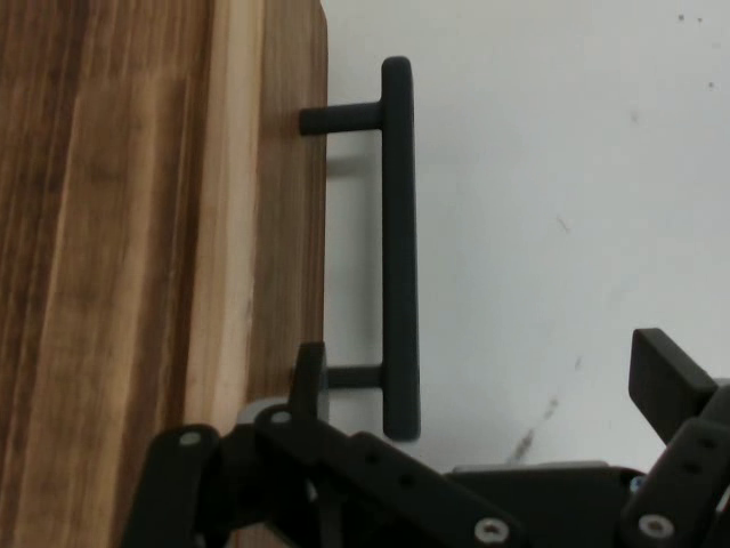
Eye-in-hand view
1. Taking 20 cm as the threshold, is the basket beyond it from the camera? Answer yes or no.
I can't tell, because I don't see any basket.
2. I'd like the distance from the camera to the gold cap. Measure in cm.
This image doesn't seem to have a gold cap in it.
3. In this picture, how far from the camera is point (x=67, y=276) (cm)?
Around 24.5 cm.
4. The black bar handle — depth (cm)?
I'd say 29.8 cm.
